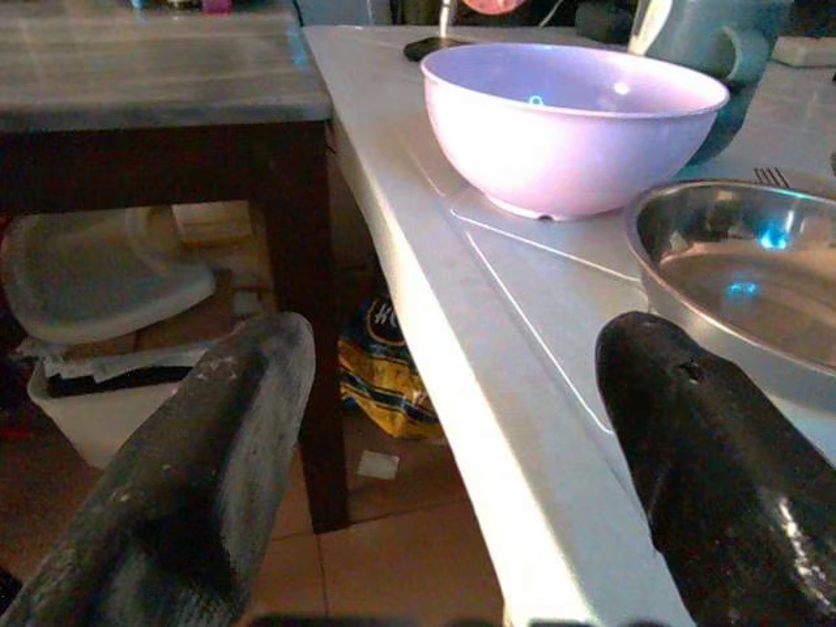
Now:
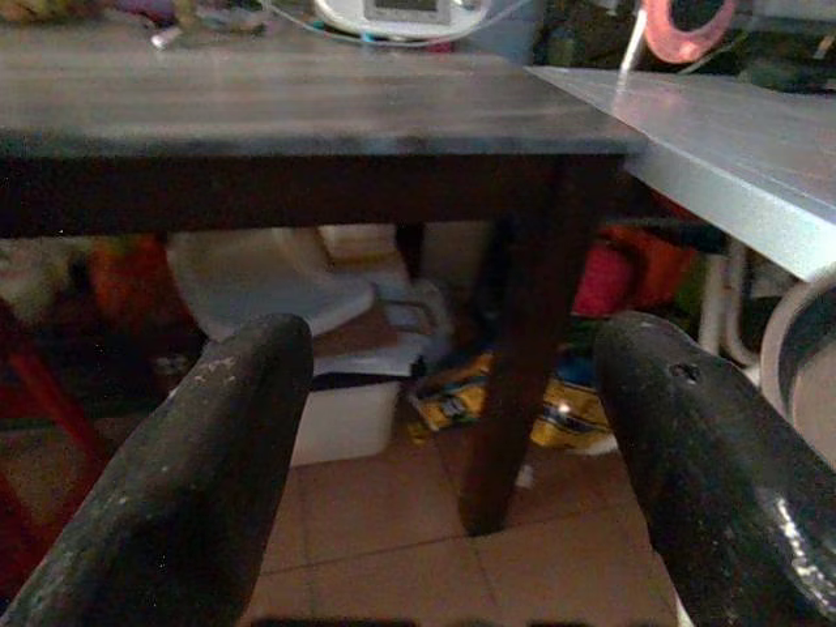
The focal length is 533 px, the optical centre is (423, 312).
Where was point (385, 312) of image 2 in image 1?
[233, 300]
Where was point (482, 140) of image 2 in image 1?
[92, 112]
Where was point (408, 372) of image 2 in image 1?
hidden
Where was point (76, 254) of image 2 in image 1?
out of view
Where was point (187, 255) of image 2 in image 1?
[24, 243]
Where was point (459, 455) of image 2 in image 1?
hidden
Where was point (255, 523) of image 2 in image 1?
on the gripper
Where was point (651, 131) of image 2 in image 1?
[351, 93]
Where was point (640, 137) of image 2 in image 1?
[325, 102]
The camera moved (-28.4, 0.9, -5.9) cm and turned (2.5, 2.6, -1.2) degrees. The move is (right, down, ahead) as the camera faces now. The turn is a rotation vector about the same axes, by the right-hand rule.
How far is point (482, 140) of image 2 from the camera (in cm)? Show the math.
Same point in image 1: (92, 112)
Lens distortion: small
With the camera's turn undone = (92, 112) rotated by (-2.5, -2.6, 1.2) degrees = (67, 125)
Shift in x = 67 − 482 = -415 px
Pixels from centre = 67 − 423 = -356 px
Depth = (focal length × move right − pixels from centre × move ahead) ÷ shift = (533 × (-28.4) − (-356) × (-5.9)) ÷ (-415) = (-15137.2 − 2100.4) ÷ (-415) = -17237.6 ÷ (-415) = 41.5 cm
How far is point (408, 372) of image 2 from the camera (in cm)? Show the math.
Same point in image 1: hidden, so can't triangulate
Depth ≈ 84.2 cm
